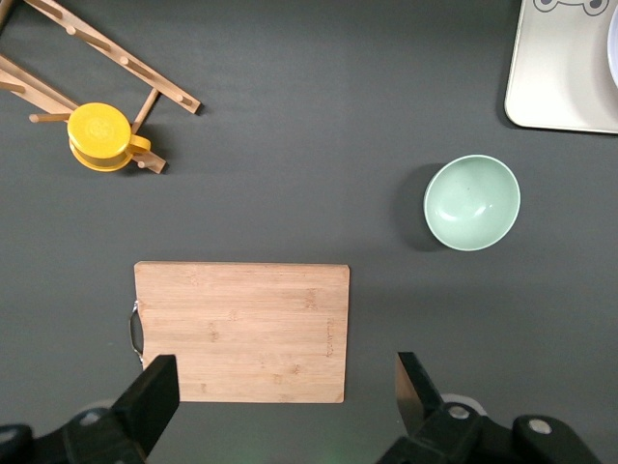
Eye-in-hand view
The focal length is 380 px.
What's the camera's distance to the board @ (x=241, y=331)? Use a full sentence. The estimated depth of the board @ (x=241, y=331) from the camera is 0.60 m.
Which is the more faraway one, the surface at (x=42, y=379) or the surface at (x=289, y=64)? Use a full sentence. In this photo, of the surface at (x=42, y=379) and the surface at (x=289, y=64), the more distant one is the surface at (x=42, y=379).
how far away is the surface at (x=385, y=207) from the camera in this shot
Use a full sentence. The surface at (x=385, y=207) is at a depth of 0.57 m.
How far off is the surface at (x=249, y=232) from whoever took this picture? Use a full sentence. In this image, the depth of the surface at (x=249, y=232) is roughly 0.58 m.
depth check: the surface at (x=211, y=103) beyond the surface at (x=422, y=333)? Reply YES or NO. NO.
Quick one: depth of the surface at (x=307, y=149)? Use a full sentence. The scene depth at the surface at (x=307, y=149) is 0.55 m.
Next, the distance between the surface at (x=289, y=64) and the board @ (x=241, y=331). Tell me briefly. Straight-line distance, the surface at (x=289, y=64) to the board @ (x=241, y=331): 0.41 m.
